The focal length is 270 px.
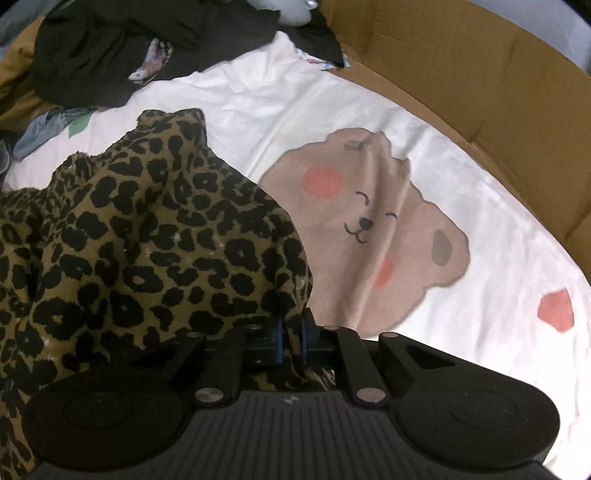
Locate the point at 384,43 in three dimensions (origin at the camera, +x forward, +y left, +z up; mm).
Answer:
(397, -175, 398)

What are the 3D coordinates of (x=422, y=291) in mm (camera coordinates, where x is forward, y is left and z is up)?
(196, -100, -31)

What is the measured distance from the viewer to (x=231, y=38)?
0.323 meters

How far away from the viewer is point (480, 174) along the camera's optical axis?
0.286 metres

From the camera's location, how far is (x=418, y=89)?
39.1 centimetres

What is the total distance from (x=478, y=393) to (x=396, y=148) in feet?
0.939

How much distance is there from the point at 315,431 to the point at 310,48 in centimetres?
54.6

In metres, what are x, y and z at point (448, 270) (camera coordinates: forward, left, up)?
(0.208, -0.132, -0.016)

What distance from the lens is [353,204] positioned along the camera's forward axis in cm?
23.1

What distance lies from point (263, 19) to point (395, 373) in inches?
19.13

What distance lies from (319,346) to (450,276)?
0.166 m

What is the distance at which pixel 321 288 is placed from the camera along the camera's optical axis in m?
0.198

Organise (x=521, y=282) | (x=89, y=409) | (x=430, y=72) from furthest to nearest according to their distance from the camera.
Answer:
(x=430, y=72) > (x=521, y=282) > (x=89, y=409)

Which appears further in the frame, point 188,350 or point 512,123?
point 512,123

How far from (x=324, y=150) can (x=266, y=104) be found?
10.9 centimetres

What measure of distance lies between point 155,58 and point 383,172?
363mm

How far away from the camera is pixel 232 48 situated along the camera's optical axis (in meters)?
0.328

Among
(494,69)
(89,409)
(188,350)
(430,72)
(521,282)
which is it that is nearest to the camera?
(89,409)

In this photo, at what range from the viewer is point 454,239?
22.5cm

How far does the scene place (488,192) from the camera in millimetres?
269

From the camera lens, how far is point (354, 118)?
0.308m

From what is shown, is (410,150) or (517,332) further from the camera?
(410,150)

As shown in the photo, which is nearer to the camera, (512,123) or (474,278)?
(474,278)
